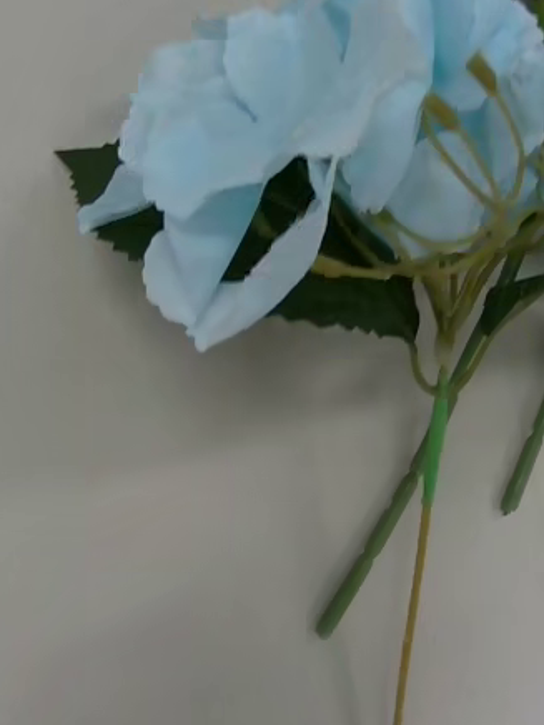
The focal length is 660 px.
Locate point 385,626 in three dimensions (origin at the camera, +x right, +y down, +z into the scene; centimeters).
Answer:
(4.1, 9.5, 23.4)

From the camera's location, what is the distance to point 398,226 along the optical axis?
0.502 ft

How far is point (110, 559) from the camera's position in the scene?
0.651 feet

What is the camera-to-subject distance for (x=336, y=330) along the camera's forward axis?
0.22 meters

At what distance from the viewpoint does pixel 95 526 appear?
19.6 centimetres

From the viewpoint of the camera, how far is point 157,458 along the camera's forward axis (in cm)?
20.2

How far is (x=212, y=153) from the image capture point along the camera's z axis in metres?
0.13

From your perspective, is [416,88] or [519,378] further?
[519,378]

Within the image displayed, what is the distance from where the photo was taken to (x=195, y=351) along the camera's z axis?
206 millimetres

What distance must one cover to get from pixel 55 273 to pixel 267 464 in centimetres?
9.0

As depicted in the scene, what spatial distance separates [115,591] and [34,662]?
0.03 m

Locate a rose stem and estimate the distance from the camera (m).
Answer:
[543, 411], 0.255 m

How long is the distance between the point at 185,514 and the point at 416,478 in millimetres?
84

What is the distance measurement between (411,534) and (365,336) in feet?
0.24

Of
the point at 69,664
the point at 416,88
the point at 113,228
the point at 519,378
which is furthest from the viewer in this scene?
the point at 519,378

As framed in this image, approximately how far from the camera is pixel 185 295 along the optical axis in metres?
0.13

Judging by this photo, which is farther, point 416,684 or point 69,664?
point 416,684

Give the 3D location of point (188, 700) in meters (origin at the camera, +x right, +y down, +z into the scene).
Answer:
(-0.027, 0.109, 0.209)
